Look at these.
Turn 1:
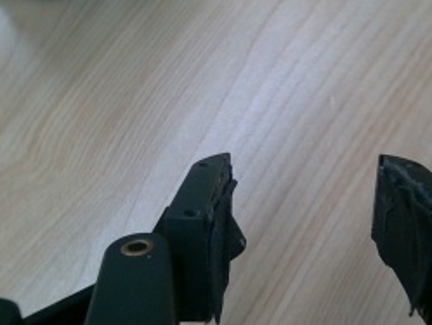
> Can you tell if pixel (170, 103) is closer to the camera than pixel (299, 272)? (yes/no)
no
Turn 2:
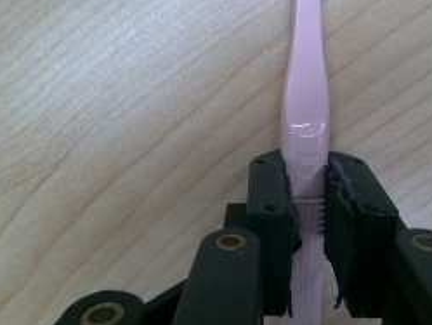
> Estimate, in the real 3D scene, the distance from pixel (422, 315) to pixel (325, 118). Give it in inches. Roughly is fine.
approximately 2 inches
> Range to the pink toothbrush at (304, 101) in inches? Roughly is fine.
approximately 3 inches
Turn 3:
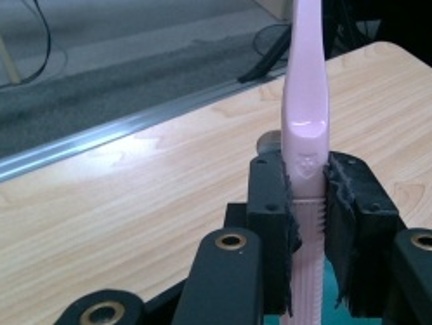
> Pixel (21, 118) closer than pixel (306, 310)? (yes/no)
no
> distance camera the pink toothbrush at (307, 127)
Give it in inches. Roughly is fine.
approximately 4 inches
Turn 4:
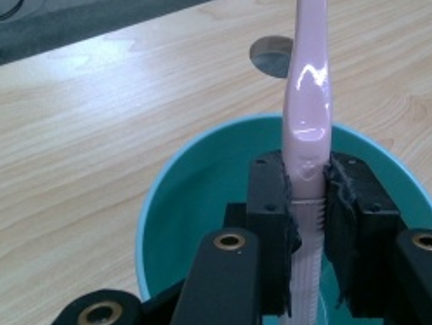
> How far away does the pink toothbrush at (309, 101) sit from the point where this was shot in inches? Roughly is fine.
approximately 4 inches
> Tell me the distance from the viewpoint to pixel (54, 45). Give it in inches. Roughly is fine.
approximately 50 inches
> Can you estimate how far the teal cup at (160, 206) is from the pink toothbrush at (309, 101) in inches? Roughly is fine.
approximately 2 inches
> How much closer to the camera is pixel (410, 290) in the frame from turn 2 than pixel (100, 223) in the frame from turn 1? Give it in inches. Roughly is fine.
4 inches
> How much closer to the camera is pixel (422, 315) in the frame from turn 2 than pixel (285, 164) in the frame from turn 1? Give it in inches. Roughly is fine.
4 inches
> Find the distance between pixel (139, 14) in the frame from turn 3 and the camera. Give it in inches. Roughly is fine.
approximately 70 inches
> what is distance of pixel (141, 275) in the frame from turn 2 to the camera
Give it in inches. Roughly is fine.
approximately 5 inches
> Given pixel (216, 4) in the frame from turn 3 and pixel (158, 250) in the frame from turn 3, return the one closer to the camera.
pixel (158, 250) in the frame from turn 3
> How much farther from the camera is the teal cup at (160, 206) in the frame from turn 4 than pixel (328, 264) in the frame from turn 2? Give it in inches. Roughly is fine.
1 inch
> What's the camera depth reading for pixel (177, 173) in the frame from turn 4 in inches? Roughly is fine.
approximately 5 inches
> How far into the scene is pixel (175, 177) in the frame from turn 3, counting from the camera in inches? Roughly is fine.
approximately 13 inches
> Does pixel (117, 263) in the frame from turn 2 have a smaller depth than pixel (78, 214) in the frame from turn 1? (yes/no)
yes
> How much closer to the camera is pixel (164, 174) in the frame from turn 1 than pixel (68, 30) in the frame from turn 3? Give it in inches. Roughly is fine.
59 inches
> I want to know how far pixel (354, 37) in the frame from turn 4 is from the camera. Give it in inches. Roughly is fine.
approximately 12 inches
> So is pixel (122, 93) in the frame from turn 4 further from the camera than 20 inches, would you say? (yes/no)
no
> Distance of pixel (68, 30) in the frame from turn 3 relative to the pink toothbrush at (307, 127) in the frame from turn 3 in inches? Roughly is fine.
approximately 69 inches
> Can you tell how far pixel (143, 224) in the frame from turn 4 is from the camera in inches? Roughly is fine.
approximately 4 inches
